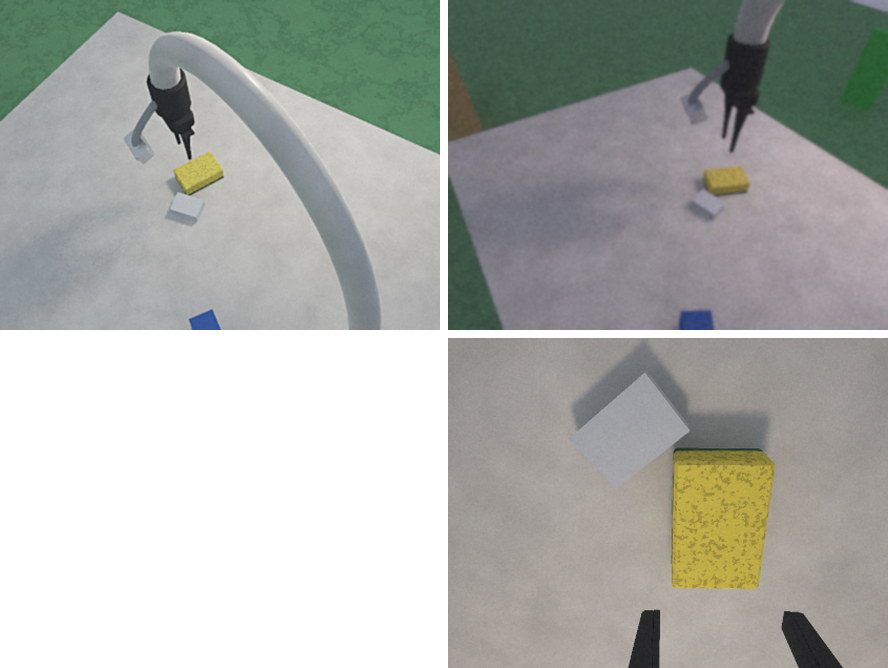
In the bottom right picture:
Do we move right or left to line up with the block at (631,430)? The block at (631,430)? left.
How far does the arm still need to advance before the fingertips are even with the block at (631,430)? Close to 4.5 in.
